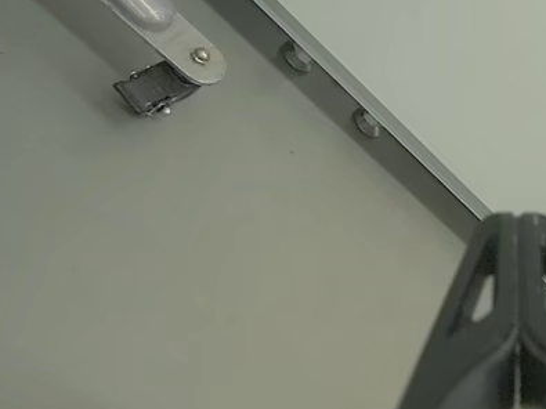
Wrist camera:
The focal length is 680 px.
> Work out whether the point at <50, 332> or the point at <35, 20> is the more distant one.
the point at <35, 20>
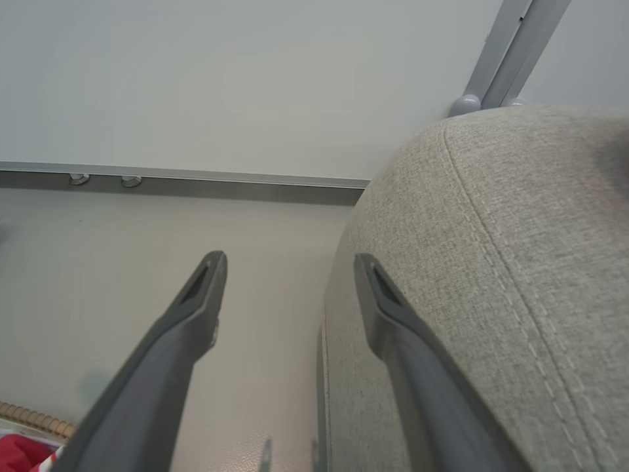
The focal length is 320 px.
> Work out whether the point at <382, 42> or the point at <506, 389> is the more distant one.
the point at <382, 42>
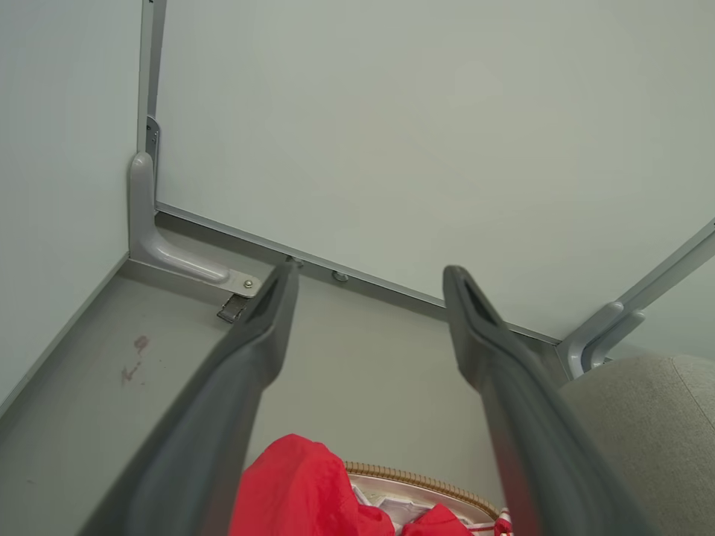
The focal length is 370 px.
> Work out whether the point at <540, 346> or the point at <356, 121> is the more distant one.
the point at <540, 346>
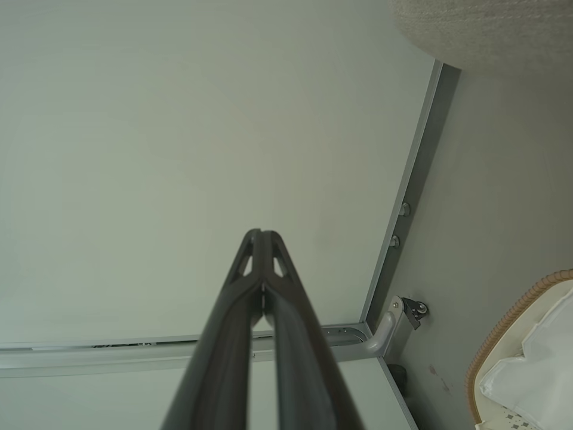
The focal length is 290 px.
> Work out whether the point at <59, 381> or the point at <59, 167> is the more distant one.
the point at <59, 381>
